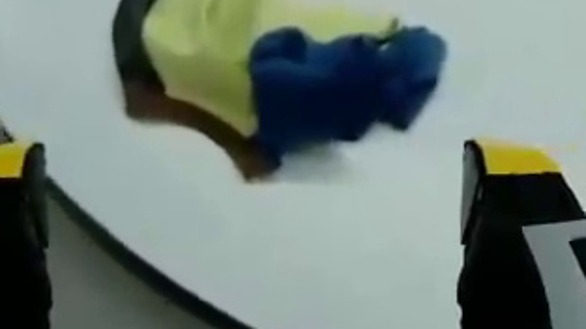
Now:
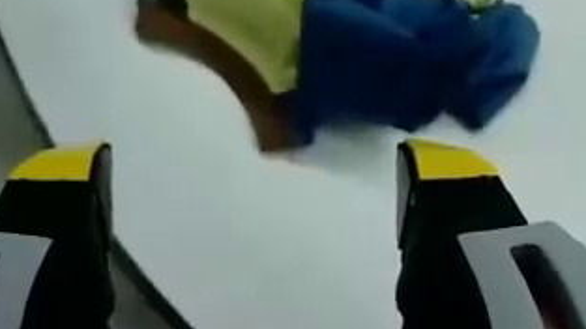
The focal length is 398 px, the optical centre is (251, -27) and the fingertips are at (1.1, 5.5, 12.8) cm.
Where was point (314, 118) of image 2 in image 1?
[277, 148]
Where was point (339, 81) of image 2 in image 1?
[289, 118]
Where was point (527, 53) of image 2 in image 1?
[434, 63]
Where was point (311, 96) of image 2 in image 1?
[271, 133]
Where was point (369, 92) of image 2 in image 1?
[311, 120]
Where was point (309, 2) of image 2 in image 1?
[254, 68]
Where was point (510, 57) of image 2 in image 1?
[418, 70]
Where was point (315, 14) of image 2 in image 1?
[259, 75]
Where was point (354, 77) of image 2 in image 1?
[297, 113]
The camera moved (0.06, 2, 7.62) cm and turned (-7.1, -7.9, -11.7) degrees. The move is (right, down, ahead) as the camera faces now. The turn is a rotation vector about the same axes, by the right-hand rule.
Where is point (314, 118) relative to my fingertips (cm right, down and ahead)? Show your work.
Match in image 1: (277, 148)
Lens distortion: too large to triangulate
Depth ≈ 19.1 cm
Right of the camera ≈ 3.2 cm
Down from the camera ≈ 7.4 cm
From the fingertips = (right, down, depth) - fingertips = (3.2, 7.4, 19.1) - (1.1, 5.5, 12.8) = (2.1, 1.9, 6.3) cm
If I closed now, would that point be between the fingertips? no
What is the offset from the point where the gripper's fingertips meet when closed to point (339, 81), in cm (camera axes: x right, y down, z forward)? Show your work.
Match in image 1: (289, 118)
Lens distortion: too large to triangulate
Depth ≈ 18.1 cm
Right of the camera ≈ 4.2 cm
Down from the camera ≈ 5.2 cm
From the fingertips = (right, down, depth) - fingertips = (4.2, 5.2, 18.1) - (1.1, 5.5, 12.8) = (3.1, -0.3, 5.3) cm
If I closed now, would that point be between the fingertips? no
